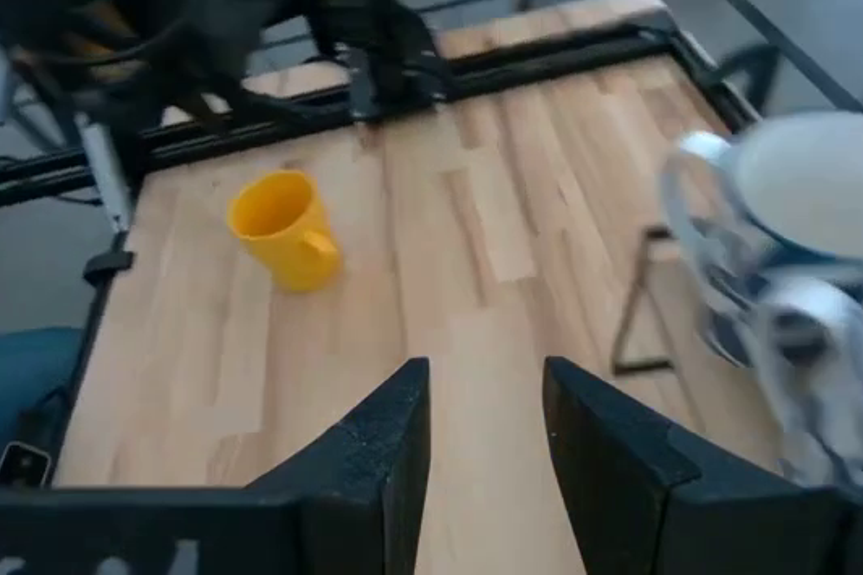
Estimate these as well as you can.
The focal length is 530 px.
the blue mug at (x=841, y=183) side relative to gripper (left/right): Right.
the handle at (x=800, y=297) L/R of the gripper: Right.
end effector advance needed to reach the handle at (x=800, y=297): 8 cm.
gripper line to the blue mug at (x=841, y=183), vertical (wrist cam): 2 cm up.
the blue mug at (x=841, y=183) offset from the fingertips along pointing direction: 11 cm.
